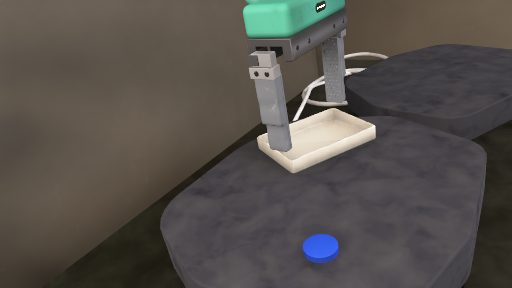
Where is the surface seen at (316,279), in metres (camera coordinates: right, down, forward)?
(0.070, 0.156, 0.480)

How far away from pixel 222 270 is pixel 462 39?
6.629ft

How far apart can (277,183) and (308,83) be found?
1975 mm

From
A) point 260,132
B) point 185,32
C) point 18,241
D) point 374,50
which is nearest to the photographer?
point 260,132

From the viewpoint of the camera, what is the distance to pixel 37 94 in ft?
4.148

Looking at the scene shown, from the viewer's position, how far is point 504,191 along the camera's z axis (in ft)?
2.186

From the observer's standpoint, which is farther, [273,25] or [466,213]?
[466,213]

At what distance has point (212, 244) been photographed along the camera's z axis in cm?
57.0

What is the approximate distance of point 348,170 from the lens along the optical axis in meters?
0.675

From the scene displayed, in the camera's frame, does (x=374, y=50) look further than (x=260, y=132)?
Yes

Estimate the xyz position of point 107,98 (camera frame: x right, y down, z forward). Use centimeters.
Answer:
(-52.1, -16.0, 146.0)

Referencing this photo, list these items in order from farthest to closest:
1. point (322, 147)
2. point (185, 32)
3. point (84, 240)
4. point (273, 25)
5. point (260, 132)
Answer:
point (185, 32), point (84, 240), point (260, 132), point (322, 147), point (273, 25)

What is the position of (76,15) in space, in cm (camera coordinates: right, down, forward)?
(-57.4, -41.1, 133.1)

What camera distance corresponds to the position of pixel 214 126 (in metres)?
1.930

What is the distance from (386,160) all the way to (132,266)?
0.446 metres

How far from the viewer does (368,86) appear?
3.325ft

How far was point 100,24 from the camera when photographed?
4.601 feet

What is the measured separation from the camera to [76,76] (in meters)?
1.357

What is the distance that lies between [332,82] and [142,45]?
123.2 centimetres

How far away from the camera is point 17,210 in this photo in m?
1.260

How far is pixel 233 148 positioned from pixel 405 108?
391mm

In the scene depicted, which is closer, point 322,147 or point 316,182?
point 316,182

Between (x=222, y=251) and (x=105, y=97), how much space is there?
3.493 ft
